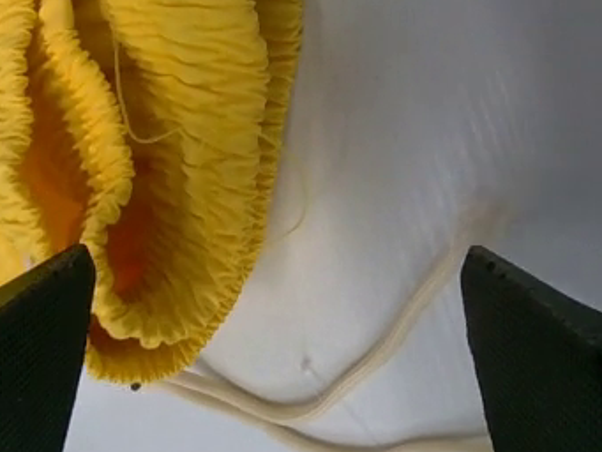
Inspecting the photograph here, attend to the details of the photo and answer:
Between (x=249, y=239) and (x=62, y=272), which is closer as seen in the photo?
(x=62, y=272)

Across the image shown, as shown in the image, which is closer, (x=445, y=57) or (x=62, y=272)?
(x=62, y=272)

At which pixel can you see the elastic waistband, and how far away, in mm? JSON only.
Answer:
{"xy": [147, 37], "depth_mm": 165}

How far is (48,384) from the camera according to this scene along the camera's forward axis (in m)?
0.12

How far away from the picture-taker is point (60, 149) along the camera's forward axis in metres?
0.18

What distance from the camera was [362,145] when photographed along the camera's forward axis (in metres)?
0.18

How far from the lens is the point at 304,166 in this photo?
7.71 inches

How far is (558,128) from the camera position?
0.497 feet

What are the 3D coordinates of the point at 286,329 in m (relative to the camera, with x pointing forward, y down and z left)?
(0.227, 0.035, 0.006)

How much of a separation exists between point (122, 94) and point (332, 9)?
0.06m

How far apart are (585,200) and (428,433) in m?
0.09

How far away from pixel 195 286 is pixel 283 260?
0.04 m

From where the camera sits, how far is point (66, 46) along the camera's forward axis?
168 millimetres

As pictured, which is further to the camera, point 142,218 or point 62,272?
point 142,218

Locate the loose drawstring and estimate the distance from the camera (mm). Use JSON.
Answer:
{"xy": [359, 368], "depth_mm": 213}

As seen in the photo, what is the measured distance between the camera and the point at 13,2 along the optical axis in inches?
6.55

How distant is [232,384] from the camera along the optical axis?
0.837ft

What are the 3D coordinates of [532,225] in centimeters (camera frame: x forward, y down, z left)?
(16.4, 0.0, -5.3)

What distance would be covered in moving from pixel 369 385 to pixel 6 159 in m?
0.12
